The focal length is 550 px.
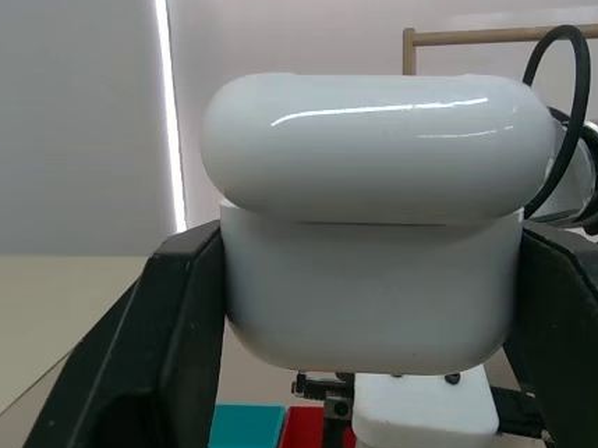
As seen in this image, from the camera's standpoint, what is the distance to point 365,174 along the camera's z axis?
0.245 feet

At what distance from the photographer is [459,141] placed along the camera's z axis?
73 mm

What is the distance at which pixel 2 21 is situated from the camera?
818mm

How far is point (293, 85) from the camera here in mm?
79

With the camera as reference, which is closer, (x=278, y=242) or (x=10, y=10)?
(x=278, y=242)

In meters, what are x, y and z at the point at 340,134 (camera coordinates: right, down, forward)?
(0.006, -0.012, 0.074)

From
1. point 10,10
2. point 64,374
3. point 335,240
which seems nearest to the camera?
point 64,374

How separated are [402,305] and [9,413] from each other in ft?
1.35

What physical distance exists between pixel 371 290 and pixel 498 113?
0.03 meters

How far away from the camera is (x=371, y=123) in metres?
0.07

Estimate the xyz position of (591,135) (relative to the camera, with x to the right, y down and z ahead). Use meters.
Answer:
(0.156, -0.047, 0.286)

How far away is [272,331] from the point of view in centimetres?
9.3

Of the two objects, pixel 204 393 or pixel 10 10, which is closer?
pixel 204 393

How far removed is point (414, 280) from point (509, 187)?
22 mm

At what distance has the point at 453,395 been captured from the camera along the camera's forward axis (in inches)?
6.88

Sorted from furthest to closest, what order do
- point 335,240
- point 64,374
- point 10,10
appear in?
point 10,10 → point 335,240 → point 64,374

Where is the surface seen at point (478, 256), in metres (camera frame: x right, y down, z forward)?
(0.028, 0.005, 0.086)

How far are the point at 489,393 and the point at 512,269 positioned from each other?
108mm

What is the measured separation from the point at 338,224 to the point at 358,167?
0.01 meters

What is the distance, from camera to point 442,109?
0.243 ft

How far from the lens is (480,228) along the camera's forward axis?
0.278 ft

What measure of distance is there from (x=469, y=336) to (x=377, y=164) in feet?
0.12

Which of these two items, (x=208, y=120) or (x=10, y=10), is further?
(x=10, y=10)
